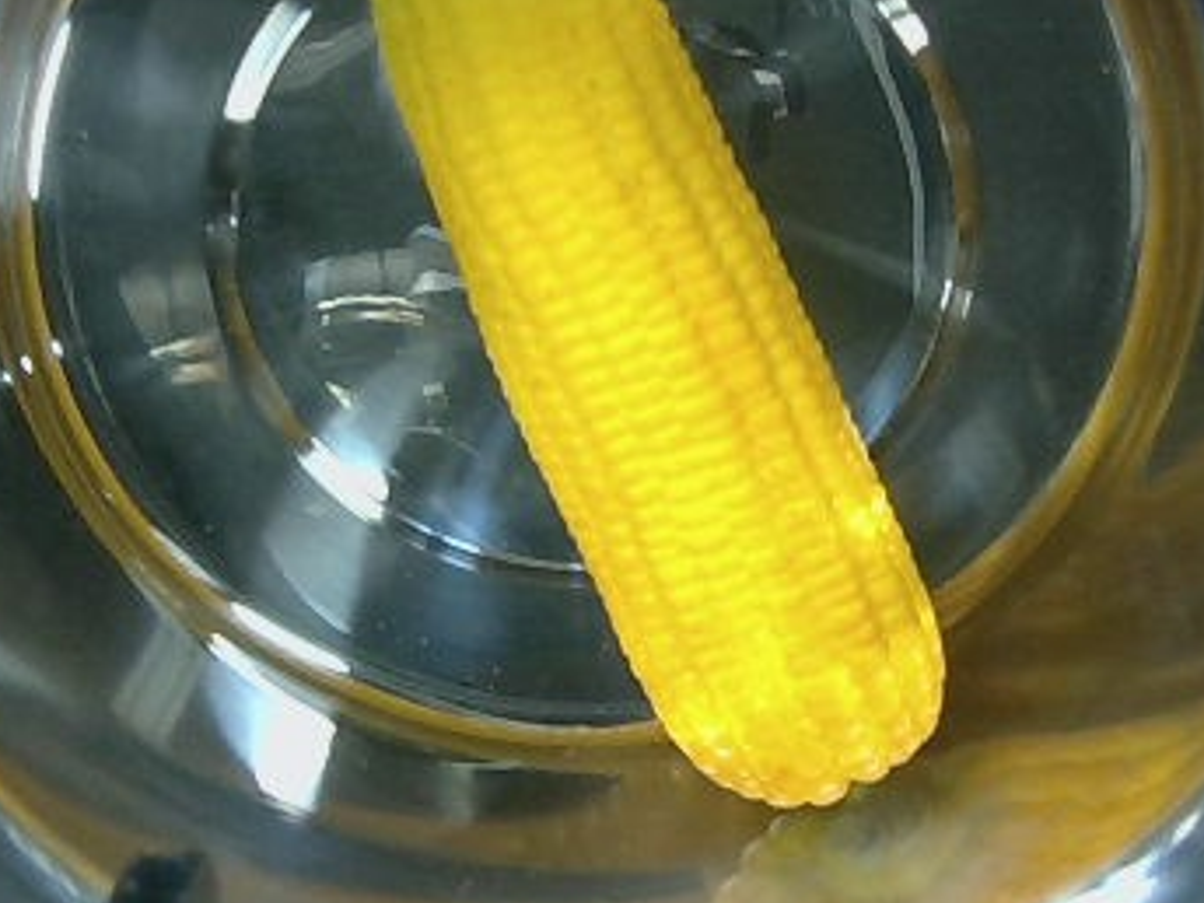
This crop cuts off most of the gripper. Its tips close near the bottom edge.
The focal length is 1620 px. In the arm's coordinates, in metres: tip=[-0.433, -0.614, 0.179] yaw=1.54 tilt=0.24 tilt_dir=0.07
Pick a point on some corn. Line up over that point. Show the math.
Corn: at (659, 365)
Spot straight below the gripper: (643, 506)
Error right in the image ≈ 0.002 m
Error up in the image ≈ 0.022 m
Image right, in the arm's axes = (cos(yaw), sin(yaw)) = (cos(1.54), sin(1.54)) = (0.031, 1.000)
Image up, in the arm's axes = (-sin(yaw), cos(yaw)) = (-1.000, 0.031)
Move = error right · image right + error up · image up = 0.002 · (0.031, 1.000) + 0.022 · (-1.000, 0.031) = (-0.022, 0.003) m
Target = tip + move = (-0.433, -0.614) + (-0.022, 0.003) = (-0.455, -0.611) m
Length of the move = √((-0.022)² + 0.003²) = 0.022 m
Lined up before the move (within 0.02 m)? 0.022 ≥ 0.02, so no
